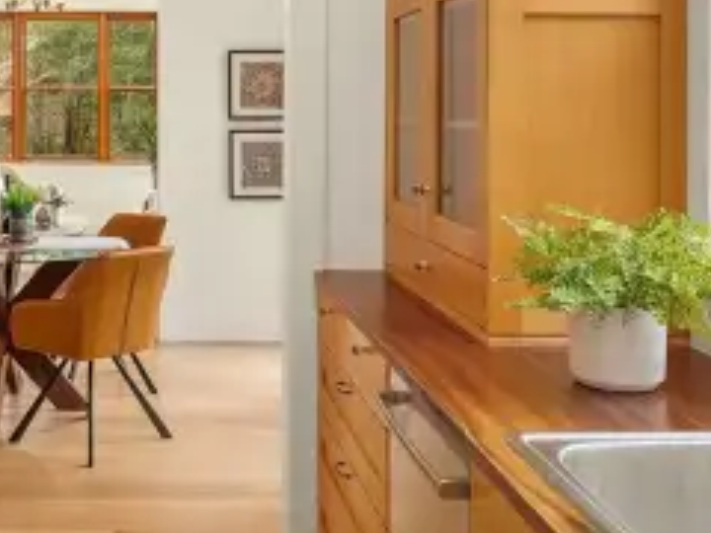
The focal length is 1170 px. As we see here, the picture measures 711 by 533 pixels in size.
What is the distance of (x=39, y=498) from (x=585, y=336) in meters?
2.50

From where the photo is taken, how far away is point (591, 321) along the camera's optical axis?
219cm

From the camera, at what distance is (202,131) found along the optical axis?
272 inches

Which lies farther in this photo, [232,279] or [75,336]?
[232,279]

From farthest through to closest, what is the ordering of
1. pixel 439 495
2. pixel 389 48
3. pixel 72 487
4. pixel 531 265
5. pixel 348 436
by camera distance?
pixel 72 487 > pixel 389 48 > pixel 348 436 > pixel 531 265 > pixel 439 495

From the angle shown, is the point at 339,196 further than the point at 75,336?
No

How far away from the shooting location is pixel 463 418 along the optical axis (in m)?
1.94

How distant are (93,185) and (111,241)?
512cm

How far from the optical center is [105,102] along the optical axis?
34.1 feet

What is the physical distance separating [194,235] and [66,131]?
13.3 ft

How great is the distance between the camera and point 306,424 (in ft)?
12.1

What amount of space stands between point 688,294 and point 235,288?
5.02 metres

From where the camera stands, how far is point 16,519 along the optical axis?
3863 mm

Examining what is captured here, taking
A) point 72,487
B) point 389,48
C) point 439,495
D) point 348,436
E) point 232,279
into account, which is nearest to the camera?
point 439,495

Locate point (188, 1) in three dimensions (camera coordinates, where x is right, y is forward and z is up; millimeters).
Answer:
(-968, 6715, 1548)

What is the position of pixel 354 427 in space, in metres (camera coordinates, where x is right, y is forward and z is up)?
(-0.01, 2.95, -0.39)

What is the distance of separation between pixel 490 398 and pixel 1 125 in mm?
9325

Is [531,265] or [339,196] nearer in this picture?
[531,265]

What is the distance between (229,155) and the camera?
693 cm

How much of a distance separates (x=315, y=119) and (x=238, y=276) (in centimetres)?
347

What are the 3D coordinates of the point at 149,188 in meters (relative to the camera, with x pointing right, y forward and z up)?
(-1.81, 10.22, 0.68)

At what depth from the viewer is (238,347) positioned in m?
6.88

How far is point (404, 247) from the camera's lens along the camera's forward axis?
3432mm
